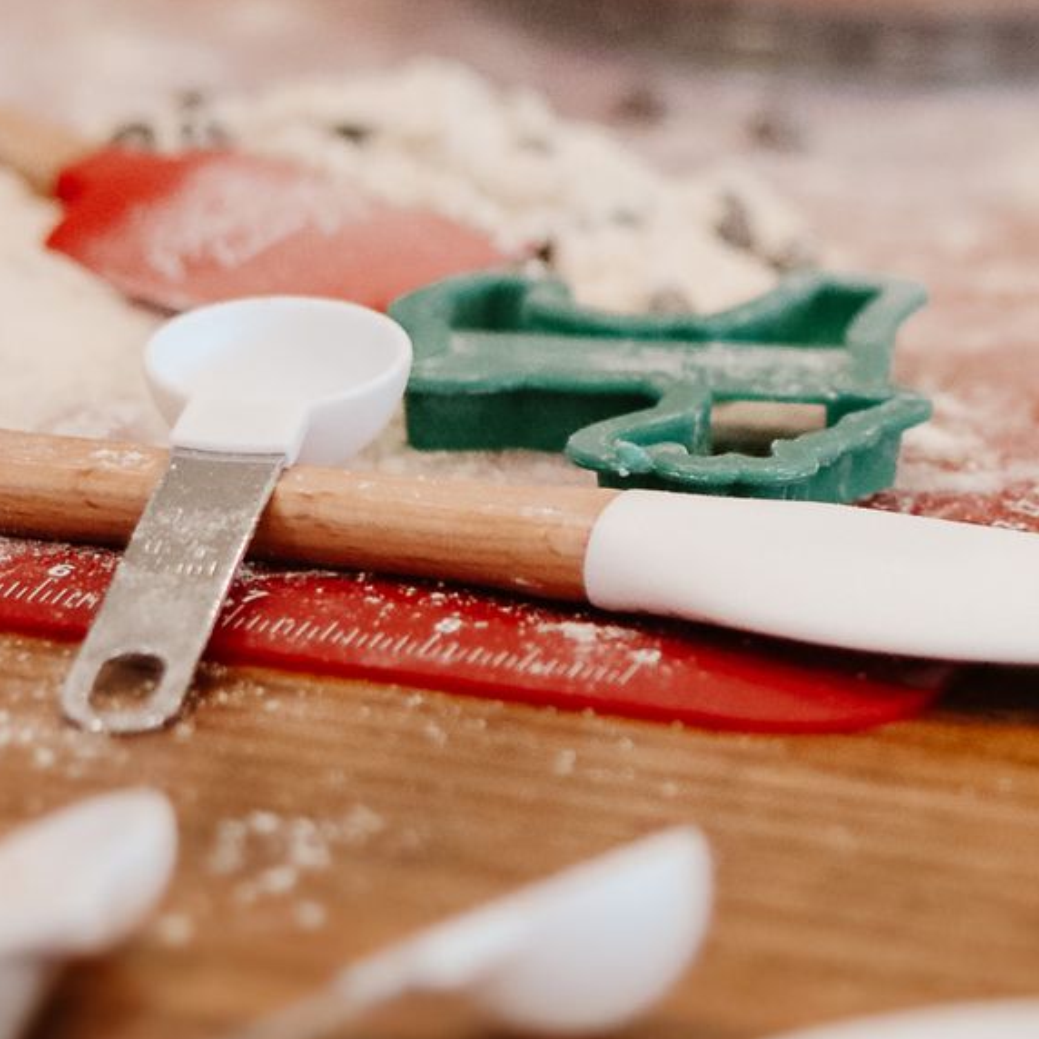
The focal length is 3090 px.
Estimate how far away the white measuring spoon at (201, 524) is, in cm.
53.4
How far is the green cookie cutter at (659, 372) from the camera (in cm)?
56.3
